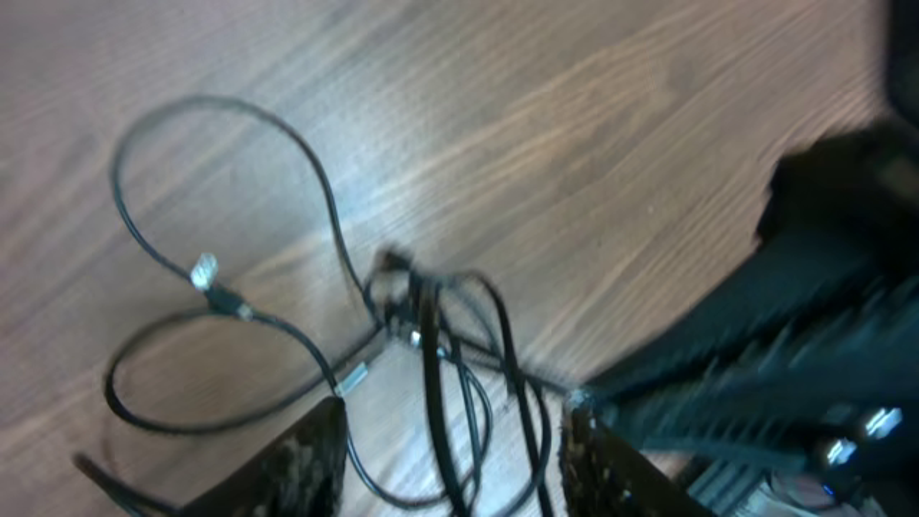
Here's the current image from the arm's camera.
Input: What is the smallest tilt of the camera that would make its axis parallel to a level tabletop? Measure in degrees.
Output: 71 deg
